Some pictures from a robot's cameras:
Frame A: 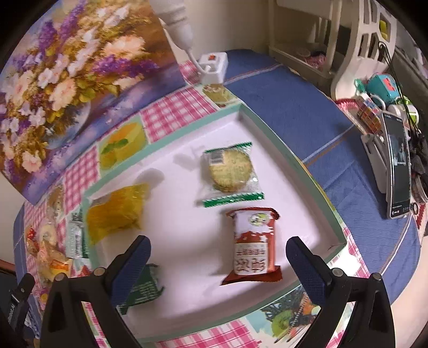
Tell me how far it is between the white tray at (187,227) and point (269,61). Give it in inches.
17.0
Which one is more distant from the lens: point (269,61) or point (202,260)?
point (269,61)
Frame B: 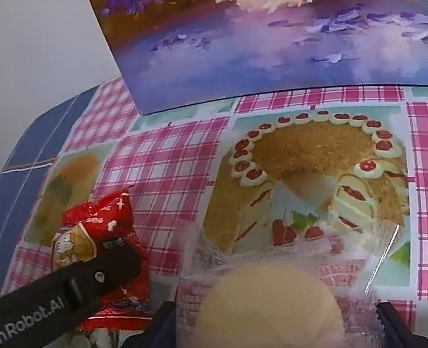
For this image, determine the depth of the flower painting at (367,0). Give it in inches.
5.7
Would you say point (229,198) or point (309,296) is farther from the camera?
point (229,198)
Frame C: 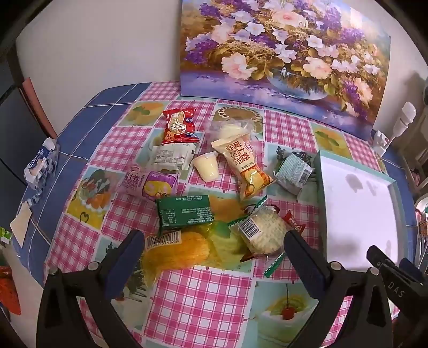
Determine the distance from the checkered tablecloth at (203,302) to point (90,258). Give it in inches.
7.6
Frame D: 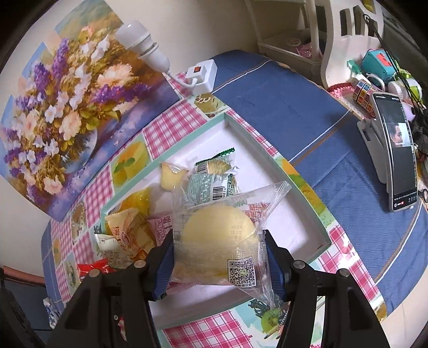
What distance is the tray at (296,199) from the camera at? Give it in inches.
6.9
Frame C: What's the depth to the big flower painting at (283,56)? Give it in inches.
11.0
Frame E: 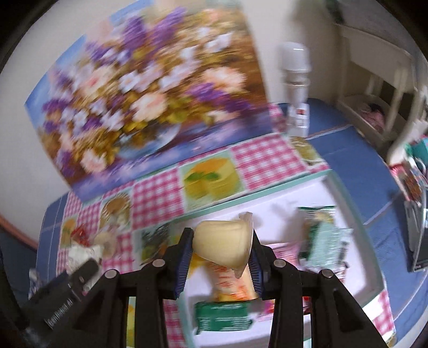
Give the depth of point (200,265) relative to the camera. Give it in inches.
9.3
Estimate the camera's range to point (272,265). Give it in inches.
3.0
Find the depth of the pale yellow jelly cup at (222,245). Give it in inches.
4.1
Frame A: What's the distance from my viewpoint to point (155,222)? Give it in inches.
7.8
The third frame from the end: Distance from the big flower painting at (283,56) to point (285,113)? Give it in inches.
6.1
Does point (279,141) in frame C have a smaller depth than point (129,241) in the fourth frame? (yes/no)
No.
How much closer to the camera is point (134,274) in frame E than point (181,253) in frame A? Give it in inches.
4.3
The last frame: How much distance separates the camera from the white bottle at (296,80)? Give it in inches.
6.7
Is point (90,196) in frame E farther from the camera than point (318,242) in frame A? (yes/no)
Yes.
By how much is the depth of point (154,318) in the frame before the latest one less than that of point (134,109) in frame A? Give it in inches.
4.3
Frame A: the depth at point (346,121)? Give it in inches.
8.6
